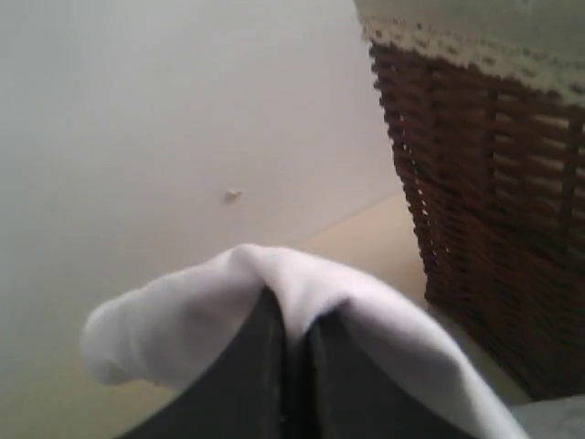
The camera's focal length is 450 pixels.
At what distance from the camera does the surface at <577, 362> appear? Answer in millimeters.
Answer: About 275 millimeters.
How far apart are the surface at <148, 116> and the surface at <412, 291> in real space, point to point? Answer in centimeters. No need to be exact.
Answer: Just about 35 centimeters.
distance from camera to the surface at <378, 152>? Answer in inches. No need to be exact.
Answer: About 24 inches from the camera.
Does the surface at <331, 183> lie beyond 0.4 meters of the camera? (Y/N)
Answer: Y
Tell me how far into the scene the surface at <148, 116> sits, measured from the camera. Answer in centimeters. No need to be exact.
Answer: Approximately 46 centimeters.
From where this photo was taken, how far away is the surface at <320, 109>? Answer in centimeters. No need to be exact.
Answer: 54 centimeters, roughly.
